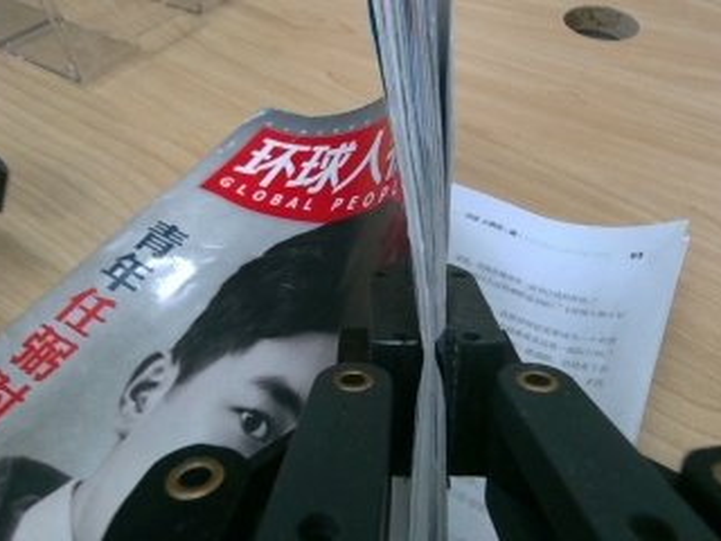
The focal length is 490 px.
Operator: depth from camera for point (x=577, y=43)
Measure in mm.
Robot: 306
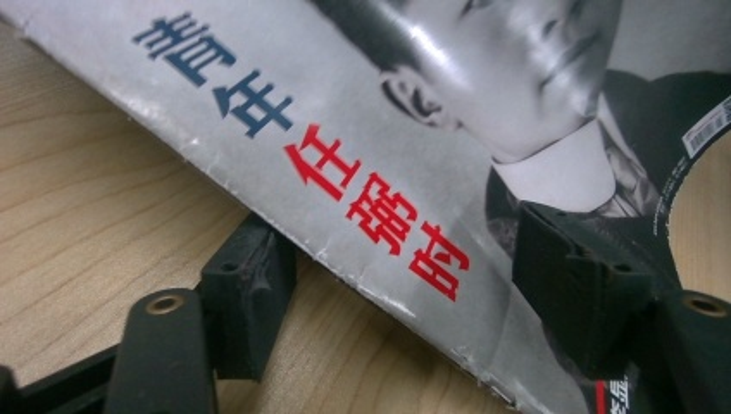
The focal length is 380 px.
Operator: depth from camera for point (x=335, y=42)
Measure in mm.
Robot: 97
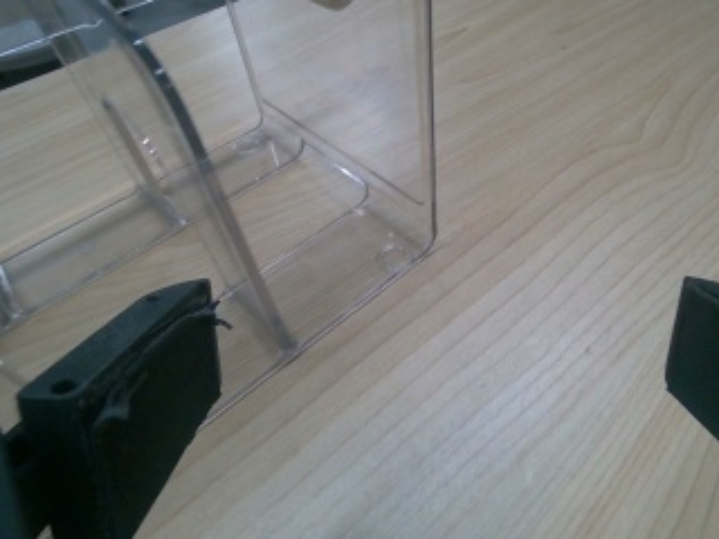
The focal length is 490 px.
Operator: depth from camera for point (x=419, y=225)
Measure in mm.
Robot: 216
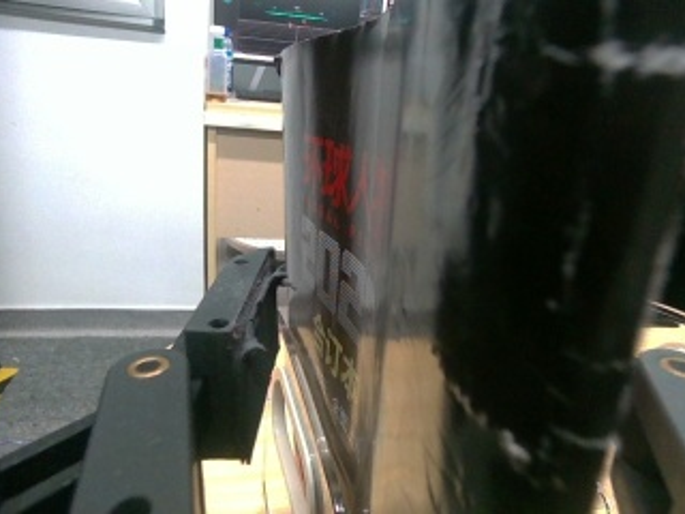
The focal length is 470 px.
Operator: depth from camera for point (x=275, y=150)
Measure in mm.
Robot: 1443
